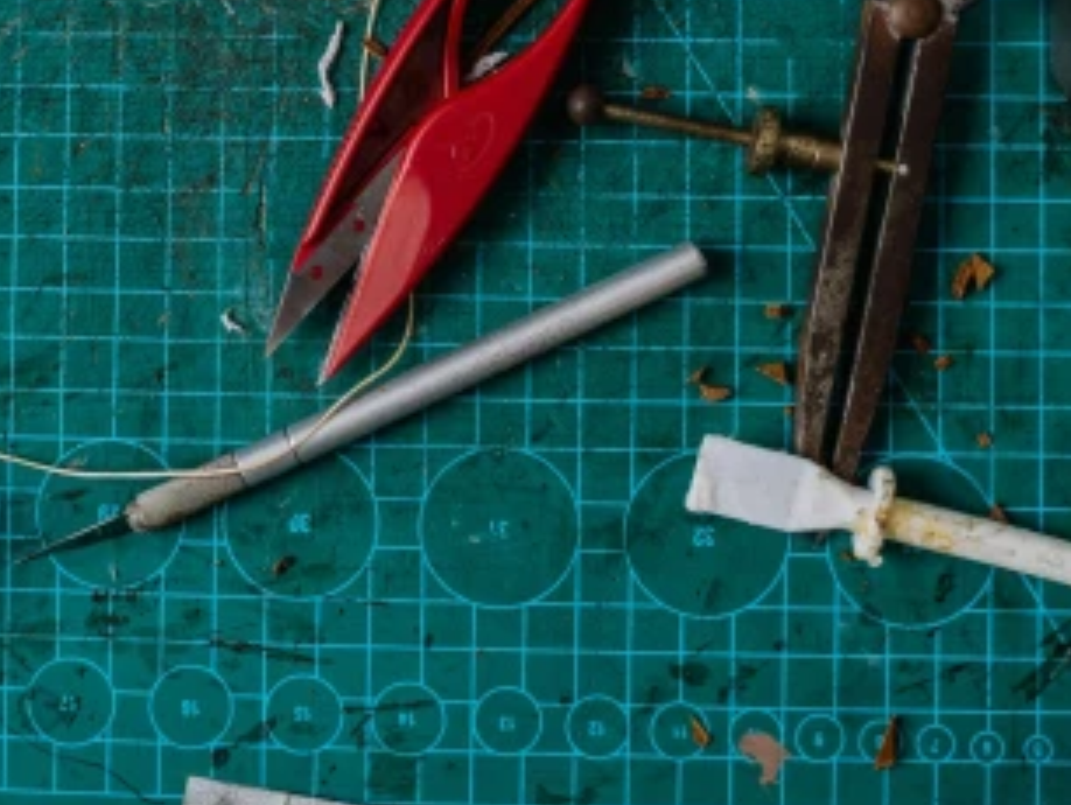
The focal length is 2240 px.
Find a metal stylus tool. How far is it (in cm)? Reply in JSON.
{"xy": [393, 400], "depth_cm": 45.0}
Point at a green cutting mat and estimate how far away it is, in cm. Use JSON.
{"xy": [201, 127], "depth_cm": 46.1}
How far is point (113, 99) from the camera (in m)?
0.461
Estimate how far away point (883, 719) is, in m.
0.449
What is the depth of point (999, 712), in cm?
44.8
